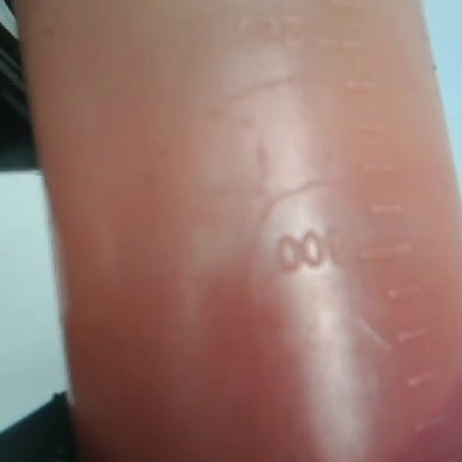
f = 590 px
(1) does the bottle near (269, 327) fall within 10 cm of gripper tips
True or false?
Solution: True.
